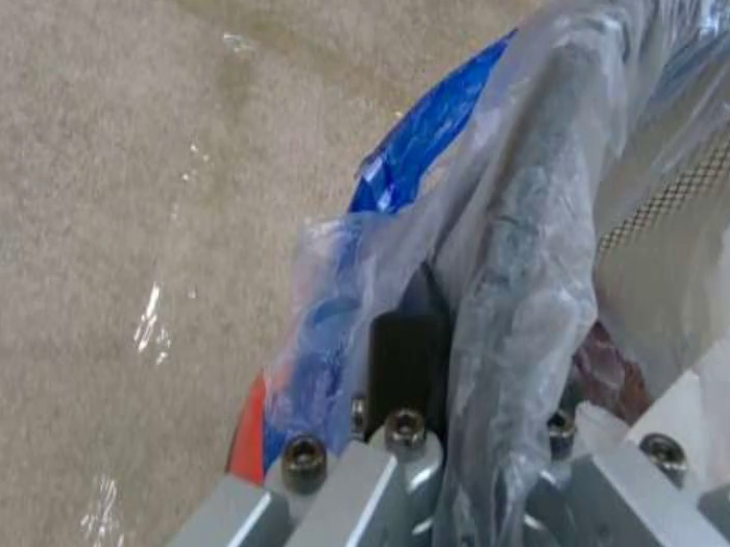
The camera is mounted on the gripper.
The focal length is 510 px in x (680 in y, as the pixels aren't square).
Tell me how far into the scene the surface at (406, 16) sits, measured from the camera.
~82.1 centimeters
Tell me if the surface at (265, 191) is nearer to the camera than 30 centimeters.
no
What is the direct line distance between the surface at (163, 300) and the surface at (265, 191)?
~15.3 centimeters
